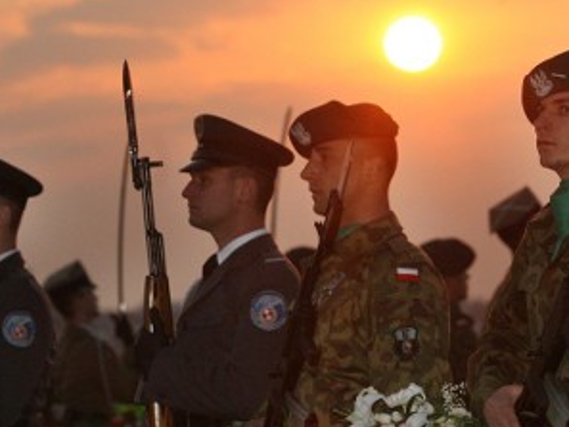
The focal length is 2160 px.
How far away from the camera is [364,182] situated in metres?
7.85

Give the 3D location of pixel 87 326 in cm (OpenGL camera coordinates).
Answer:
(-173, -99, -1898)

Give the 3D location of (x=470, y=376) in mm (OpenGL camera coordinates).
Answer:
(547, -480, -6344)

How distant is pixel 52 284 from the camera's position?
1904cm

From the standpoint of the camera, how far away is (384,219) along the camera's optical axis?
7.81m

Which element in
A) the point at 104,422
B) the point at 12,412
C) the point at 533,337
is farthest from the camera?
the point at 104,422

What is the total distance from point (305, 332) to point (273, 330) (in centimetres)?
53

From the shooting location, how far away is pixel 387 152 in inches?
312

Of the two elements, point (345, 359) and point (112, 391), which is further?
point (112, 391)

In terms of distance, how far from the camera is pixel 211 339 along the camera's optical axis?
8.44 metres

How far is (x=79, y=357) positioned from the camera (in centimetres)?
1849

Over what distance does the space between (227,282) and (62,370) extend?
10207 mm

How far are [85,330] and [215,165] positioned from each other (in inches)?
405

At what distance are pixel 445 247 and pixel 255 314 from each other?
211 inches

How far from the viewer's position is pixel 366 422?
703 centimetres

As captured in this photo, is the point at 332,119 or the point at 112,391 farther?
the point at 112,391

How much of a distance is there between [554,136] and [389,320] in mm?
1450

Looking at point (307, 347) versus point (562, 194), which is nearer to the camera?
point (562, 194)

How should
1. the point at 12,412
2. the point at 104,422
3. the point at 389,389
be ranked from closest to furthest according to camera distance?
the point at 389,389
the point at 12,412
the point at 104,422

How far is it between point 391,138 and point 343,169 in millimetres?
230

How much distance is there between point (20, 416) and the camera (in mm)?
9772

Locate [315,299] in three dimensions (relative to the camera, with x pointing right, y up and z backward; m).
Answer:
(0.11, -0.31, -7.71)

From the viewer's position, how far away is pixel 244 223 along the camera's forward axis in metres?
8.61
